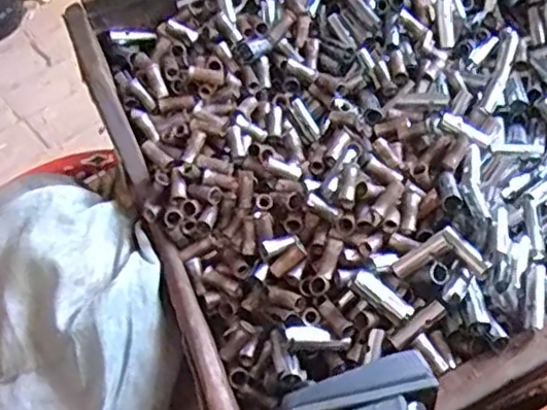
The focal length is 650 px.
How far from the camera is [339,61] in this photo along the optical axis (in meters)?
0.507

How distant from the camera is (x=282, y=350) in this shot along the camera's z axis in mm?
382

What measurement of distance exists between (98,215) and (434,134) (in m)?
0.237

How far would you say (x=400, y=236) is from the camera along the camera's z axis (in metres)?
0.400

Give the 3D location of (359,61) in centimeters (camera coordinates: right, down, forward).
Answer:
(6.8, -11.2, 49.9)

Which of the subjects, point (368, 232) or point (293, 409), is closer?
point (293, 409)

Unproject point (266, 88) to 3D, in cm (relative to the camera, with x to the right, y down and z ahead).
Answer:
(-0.4, -8.9, 50.1)

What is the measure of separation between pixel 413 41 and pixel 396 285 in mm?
212

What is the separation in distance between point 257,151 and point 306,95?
0.068 m

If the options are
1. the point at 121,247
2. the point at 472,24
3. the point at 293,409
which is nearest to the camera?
the point at 293,409

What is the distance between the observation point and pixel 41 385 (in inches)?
15.78

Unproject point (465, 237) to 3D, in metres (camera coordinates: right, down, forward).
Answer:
(0.119, 0.020, 0.390)

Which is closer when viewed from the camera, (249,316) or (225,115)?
(249,316)

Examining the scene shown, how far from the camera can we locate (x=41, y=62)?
1.386 m

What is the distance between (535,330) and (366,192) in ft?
0.432

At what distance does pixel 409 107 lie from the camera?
0.465 meters

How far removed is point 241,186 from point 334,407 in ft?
0.656

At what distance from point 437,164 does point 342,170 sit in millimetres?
69

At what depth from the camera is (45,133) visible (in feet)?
4.181

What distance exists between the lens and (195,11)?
1.736ft

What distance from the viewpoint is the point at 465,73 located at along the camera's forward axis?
48.9 cm

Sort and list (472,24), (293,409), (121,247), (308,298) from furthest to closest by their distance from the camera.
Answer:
1. (472,24)
2. (121,247)
3. (308,298)
4. (293,409)
